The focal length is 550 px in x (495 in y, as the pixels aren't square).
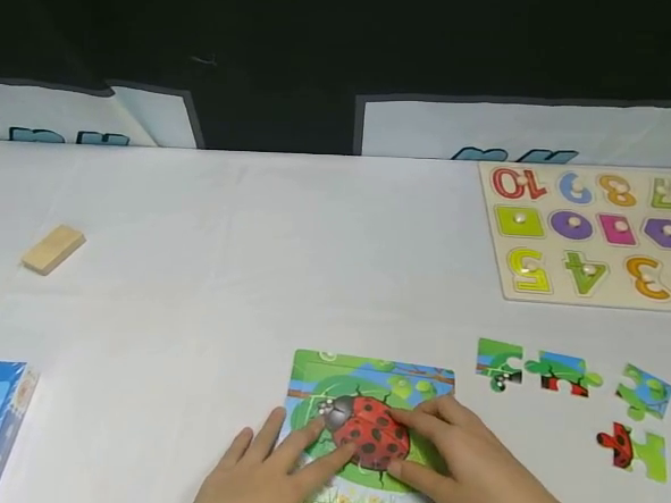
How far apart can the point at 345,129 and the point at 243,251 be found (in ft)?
0.69

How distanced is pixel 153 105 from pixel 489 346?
0.47m

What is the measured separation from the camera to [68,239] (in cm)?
56.9

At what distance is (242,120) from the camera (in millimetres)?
644

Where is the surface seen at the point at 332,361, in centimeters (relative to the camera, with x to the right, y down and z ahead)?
(-0.3, 11.2, 51.5)

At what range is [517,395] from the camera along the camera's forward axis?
0.51 m

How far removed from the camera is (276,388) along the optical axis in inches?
19.58

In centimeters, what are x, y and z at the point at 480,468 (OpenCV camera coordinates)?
(9.9, 16.7, 39.9)

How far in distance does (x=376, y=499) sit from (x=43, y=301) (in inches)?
14.33

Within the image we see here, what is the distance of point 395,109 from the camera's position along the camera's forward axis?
63.6 cm

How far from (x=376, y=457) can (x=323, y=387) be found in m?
0.08

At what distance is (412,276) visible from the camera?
1.925ft

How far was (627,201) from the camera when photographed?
0.67 meters

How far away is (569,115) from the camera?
642 millimetres

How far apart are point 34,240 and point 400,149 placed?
1.441 feet

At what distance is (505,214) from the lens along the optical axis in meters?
0.64

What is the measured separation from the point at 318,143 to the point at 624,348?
1.343 ft

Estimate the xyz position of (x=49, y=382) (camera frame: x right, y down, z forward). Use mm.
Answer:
(-252, 128, 481)
